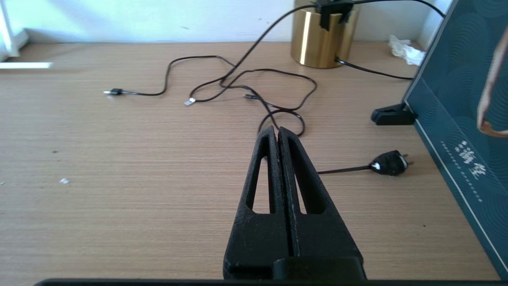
How long is the black plug at x=390, y=164, measured along its longest visible side, in cm? A rough figure will do. Return JSON. -> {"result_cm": 5}
Tell me if the black plug at x=390, y=164 is wider than 2 cm. Return JSON. -> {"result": true}
What's the distance from my viewpoint to the black plug at x=390, y=164, in cm? A rough figure will do. Return JSON. -> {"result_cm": 34}
